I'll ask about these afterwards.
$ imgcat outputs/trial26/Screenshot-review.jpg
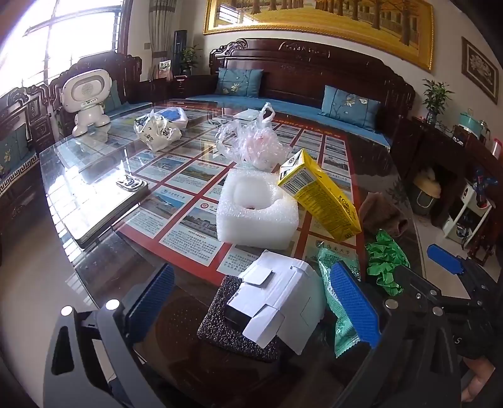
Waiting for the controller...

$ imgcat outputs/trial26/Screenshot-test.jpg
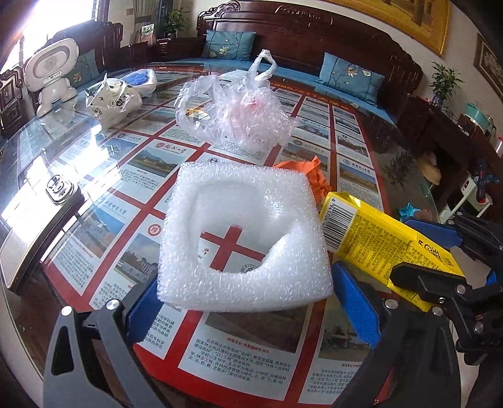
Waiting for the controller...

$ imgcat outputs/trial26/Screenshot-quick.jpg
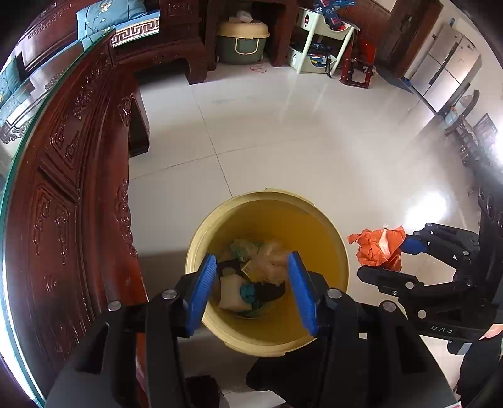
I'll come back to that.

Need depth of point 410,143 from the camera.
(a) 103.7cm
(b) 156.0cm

a

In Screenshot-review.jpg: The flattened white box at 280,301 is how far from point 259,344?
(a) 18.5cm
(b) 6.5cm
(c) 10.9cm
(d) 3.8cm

d

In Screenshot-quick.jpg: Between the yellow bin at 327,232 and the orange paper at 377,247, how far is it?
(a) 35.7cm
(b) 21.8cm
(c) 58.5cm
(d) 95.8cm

b

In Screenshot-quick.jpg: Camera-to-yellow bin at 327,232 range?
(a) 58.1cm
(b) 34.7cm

b

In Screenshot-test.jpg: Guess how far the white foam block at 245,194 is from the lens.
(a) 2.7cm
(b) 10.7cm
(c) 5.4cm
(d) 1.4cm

b

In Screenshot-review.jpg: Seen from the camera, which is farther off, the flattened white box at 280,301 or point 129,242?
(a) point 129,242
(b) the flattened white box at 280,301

a

